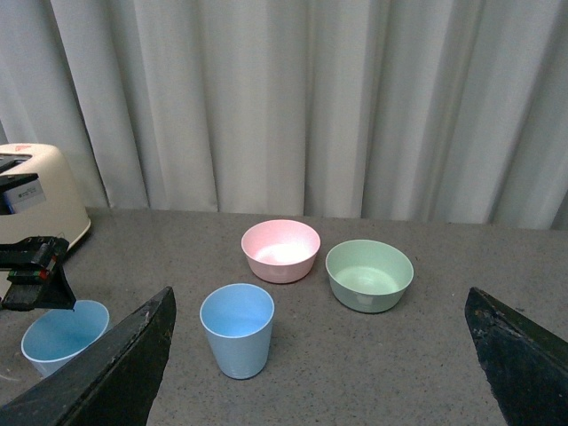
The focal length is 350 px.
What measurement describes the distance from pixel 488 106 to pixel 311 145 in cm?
30.3

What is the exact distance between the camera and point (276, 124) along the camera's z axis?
0.596 m

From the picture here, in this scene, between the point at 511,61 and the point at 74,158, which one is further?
the point at 74,158

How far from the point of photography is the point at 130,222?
0.668 metres

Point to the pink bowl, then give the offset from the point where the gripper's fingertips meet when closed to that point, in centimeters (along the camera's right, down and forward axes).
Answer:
(280,249), offset (-1.5, 3.1, 48.4)

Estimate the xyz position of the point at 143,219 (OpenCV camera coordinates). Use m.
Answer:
(-0.271, 0.005, 0.678)

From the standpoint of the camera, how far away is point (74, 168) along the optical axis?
0.665 m

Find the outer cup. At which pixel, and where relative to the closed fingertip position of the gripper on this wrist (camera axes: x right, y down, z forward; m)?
(237, 327), offset (-0.064, 0.108, 0.316)

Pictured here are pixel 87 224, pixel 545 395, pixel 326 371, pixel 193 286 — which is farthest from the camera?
pixel 87 224

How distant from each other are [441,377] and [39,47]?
73.0 cm

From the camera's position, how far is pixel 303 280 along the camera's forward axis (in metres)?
0.525

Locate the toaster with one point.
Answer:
[35, 196]

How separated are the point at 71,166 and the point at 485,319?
74.0cm

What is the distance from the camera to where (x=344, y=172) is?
2.123ft

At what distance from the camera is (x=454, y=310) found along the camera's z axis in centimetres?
47.2

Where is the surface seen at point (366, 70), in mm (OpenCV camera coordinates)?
(128, -227, 545)

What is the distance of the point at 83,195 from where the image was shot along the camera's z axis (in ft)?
2.300

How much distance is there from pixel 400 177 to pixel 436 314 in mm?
284

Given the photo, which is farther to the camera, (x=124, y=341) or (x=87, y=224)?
(x=87, y=224)

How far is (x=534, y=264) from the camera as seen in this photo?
557mm
